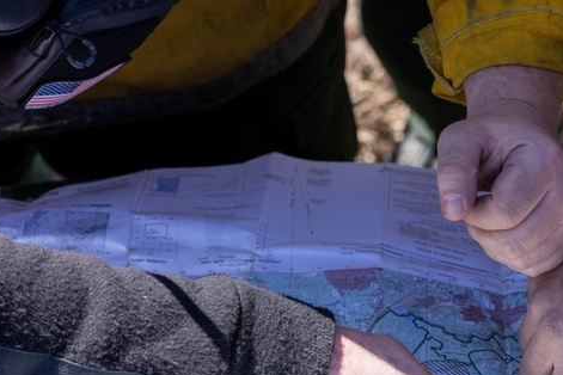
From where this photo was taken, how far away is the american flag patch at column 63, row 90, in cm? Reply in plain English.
About 113.0 cm from the camera.
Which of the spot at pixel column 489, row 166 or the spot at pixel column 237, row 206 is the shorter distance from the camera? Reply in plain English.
I'd say the spot at pixel column 489, row 166.
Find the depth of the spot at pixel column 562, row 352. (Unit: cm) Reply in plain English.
Roughly 115.5 cm from the viewpoint.
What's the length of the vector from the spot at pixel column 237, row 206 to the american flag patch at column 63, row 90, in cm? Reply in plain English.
Just about 27.8 cm.
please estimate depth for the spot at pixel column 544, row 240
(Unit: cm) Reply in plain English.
Maybe 113.9 cm.
